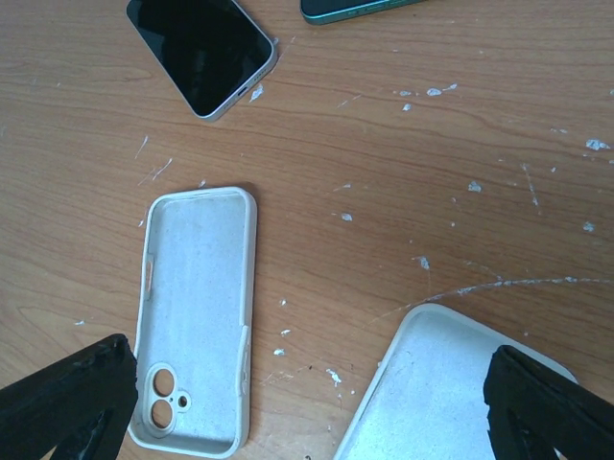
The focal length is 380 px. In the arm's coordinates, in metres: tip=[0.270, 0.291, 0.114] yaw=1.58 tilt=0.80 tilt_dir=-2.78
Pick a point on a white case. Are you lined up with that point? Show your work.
White case: at (195, 310)
Going straight down, the gripper lands at: (383, 341)
Offset right in the image ≈ -0.113 m
Offset up in the image ≈ 0.017 m
Image right, in the arm's axes = (cos(yaw), sin(yaw)) = (cos(1.58), sin(1.58)) = (-0.009, 1.000)
Image up, in the arm's axes = (-sin(yaw), cos(yaw)) = (-1.000, -0.009)
Move = offset right × image right + offset up × image up = -0.113 × (-0.009, 1.000) + 0.017 × (-1.000, -0.009) = (-0.016, -0.113) m
Goal = tip + move = (0.270, 0.291) + (-0.016, -0.113) = (0.254, 0.178) m
Distance to move = √((-0.016)² + (-0.113)²) = 0.114 m
Lined up (within 0.02 m)? 0.114 ≥ 0.02, so no
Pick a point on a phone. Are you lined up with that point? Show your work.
Phone: at (209, 47)
Going straight down, the gripper lands at: (383, 341)
Offset right in the image ≈ -0.110 m
Offset up in the image ≈ 0.201 m
Image right, in the arm's axes = (cos(yaw), sin(yaw)) = (cos(1.58), sin(1.58)) = (-0.009, 1.000)
Image up, in the arm's axes = (-sin(yaw), cos(yaw)) = (-1.000, -0.009)
Move = offset right × image right + offset up × image up = -0.110 × (-0.009, 1.000) + 0.201 × (-1.000, -0.009) = (-0.200, -0.112) m
Goal = tip + move = (0.270, 0.291) + (-0.200, -0.112) = (0.070, 0.179) m
Distance to move = √((-0.200)² + (-0.112)²) = 0.229 m
Lined up (within 0.02 m)? 0.229 ≥ 0.02, so no
